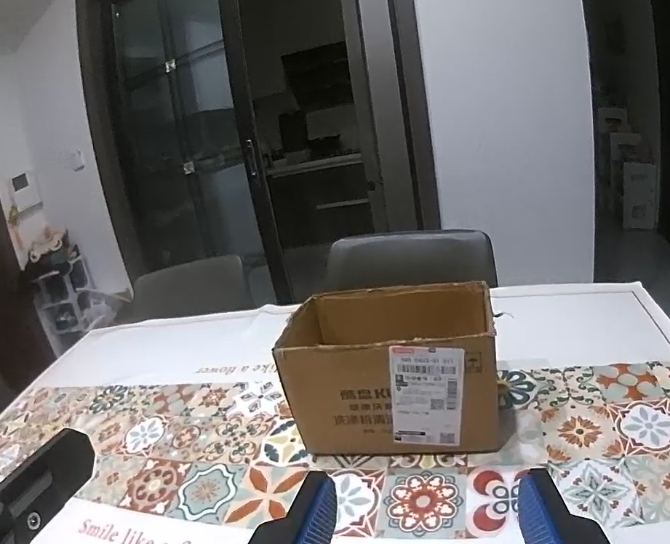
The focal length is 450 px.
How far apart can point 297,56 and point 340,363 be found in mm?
3682

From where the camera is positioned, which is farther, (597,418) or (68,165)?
(68,165)

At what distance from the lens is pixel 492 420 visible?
0.43 metres

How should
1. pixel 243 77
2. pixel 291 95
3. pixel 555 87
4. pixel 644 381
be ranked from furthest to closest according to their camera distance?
pixel 291 95 > pixel 243 77 > pixel 555 87 > pixel 644 381

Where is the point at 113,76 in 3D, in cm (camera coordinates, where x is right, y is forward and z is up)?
(-112.6, 189.2, 100.5)

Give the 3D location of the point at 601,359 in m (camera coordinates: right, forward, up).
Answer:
(0.383, 0.558, -0.117)

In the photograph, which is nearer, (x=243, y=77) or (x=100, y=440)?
(x=100, y=440)

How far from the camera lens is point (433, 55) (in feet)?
4.74

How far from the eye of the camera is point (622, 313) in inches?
26.16

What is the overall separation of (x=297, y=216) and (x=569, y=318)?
3.35 metres

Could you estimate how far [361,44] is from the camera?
1.72 m

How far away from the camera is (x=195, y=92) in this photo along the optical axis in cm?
184.8

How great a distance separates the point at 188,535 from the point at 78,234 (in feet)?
7.19

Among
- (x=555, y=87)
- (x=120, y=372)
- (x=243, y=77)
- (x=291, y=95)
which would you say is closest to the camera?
(x=120, y=372)

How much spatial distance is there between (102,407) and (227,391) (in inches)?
11.25

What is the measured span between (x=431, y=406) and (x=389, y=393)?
0.05 meters

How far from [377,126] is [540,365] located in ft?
4.64

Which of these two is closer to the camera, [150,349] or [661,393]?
[661,393]

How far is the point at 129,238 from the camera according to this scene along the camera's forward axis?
214.6 centimetres

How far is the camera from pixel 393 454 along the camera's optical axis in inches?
19.07

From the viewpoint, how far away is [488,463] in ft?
1.43

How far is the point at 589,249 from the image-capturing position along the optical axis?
4.983ft

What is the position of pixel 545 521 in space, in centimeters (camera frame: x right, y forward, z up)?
(4.8, 8.5, -5.8)
